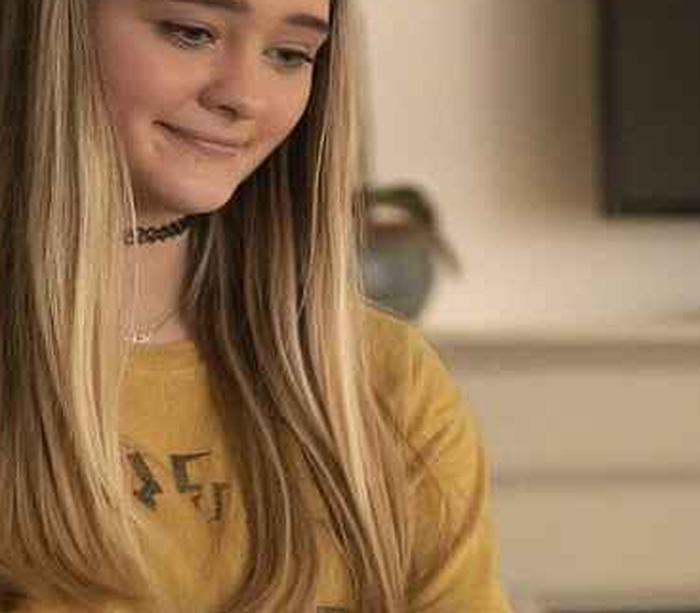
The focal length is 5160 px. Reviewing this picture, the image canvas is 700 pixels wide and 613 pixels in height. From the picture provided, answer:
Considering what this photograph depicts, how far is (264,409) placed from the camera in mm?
2755

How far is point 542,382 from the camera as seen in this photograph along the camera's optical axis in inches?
240

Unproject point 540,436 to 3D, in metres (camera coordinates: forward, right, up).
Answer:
(6.12, 0.23, -0.15)

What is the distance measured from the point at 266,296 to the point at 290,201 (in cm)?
8

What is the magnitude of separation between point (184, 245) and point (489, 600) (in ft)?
0.84

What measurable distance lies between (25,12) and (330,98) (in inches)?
8.7

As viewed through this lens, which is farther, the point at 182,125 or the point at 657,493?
the point at 657,493

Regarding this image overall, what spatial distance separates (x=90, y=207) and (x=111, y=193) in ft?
0.09

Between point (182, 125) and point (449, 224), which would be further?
point (449, 224)

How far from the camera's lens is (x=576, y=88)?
6.34m

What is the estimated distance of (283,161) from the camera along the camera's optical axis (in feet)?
9.41

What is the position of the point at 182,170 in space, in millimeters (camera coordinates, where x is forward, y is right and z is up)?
(2675, -87, 70)

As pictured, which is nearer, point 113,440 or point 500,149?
point 113,440

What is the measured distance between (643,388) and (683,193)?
0.25 meters

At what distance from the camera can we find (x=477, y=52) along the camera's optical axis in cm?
628

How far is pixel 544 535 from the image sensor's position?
20.3ft

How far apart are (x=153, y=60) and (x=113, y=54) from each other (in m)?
0.02

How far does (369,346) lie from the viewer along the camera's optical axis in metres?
2.92

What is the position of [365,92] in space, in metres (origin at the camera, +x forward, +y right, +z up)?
(6.19, 0.02, 0.26)

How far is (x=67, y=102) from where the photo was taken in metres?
2.64

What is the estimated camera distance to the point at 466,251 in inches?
248
